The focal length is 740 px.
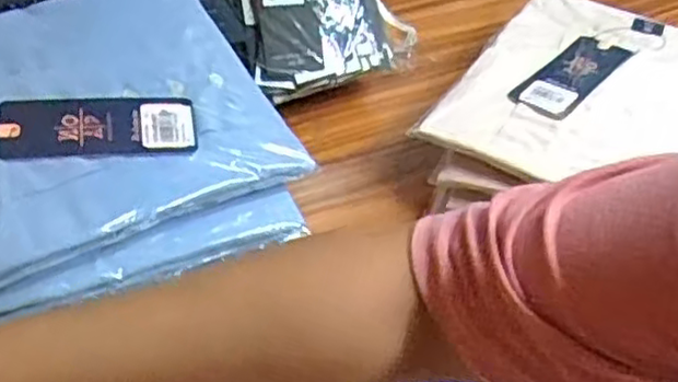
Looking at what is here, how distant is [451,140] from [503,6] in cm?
31.4

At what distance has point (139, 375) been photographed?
0.303 metres

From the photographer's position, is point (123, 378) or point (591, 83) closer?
point (123, 378)

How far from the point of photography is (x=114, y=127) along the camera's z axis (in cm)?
44.6

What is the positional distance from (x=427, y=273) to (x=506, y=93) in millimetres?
325

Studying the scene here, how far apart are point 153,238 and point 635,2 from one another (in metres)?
0.648

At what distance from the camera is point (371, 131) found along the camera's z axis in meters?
0.660

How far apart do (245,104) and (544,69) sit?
263 millimetres

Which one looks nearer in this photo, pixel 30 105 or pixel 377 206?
pixel 30 105

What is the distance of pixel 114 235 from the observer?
1.353 ft

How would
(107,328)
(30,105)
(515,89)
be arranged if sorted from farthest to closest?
(515,89), (30,105), (107,328)

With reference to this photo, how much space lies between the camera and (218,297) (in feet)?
1.010

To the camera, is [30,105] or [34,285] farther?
[30,105]

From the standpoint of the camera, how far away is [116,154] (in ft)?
1.428

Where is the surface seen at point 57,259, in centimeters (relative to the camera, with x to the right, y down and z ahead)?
(-15.8, 3.9, 39.9)

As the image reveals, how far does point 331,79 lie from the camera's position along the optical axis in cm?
62.3

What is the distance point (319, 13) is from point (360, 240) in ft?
1.103

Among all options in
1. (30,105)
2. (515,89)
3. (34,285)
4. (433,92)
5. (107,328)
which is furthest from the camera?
(433,92)

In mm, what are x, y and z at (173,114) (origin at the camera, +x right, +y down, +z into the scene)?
(-105, -49, 461)

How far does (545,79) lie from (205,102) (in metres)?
0.283

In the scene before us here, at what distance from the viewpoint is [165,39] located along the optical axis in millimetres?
515

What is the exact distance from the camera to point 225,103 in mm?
488

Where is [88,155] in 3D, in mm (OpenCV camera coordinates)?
(-151, -21, 431)
